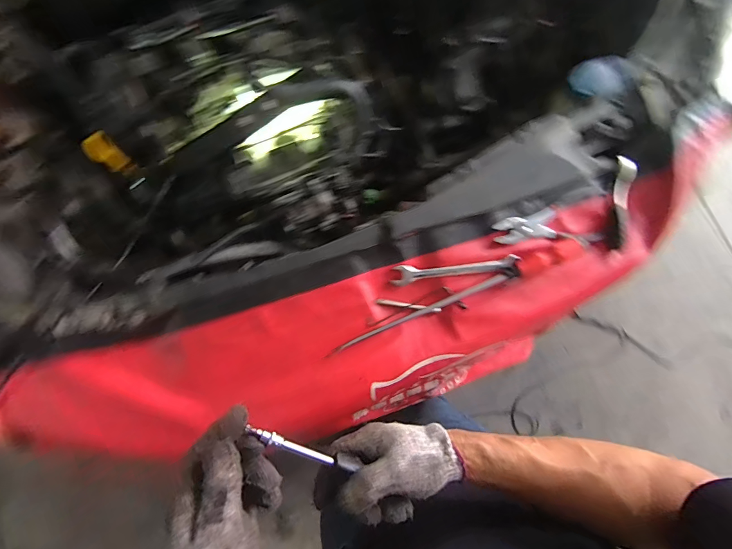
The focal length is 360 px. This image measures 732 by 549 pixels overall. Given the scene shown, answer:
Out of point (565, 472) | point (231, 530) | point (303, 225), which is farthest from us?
point (303, 225)

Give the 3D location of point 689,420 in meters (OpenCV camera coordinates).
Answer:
(1.357, 0.611, 1.513)

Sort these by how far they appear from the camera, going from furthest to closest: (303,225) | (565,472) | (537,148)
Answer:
(303,225)
(537,148)
(565,472)

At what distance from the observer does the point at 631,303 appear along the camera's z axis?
1550 mm

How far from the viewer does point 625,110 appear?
2.039ft

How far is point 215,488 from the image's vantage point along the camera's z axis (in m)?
0.284

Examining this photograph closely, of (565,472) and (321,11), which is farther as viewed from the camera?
(321,11)

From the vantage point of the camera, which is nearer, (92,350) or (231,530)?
(231,530)

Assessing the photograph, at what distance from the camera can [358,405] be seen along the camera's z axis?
1.834 ft

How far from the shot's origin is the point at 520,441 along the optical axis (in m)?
0.367

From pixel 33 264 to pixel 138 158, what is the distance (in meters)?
0.271

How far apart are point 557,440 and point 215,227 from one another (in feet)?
2.408

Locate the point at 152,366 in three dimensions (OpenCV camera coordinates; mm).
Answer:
(-318, 136, 536)

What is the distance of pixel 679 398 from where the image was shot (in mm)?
1529

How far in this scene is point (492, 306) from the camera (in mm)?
577

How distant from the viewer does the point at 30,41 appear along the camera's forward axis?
0.602 meters

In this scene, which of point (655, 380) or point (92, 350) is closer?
point (92, 350)

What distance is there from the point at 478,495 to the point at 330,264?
13.90 inches

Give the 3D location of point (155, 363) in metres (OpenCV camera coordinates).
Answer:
(-0.314, 0.133, 0.537)

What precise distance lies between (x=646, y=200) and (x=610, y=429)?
1.299 metres

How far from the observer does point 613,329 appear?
1516mm

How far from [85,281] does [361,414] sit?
1.763 feet

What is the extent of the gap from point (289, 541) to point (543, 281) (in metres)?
1.336
